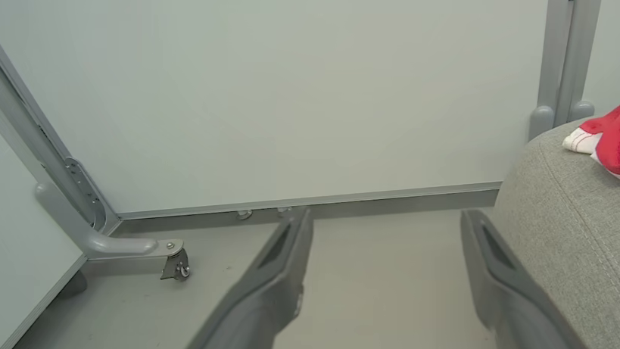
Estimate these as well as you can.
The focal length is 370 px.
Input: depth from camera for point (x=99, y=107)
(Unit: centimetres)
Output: 79.6 cm
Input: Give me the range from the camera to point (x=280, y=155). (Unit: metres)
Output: 0.781 m
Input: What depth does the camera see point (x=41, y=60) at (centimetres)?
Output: 76.0 cm
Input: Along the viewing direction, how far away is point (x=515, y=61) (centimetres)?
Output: 58.3 cm
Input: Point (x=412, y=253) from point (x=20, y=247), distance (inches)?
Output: 28.0 in
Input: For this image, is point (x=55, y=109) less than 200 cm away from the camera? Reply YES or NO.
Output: YES
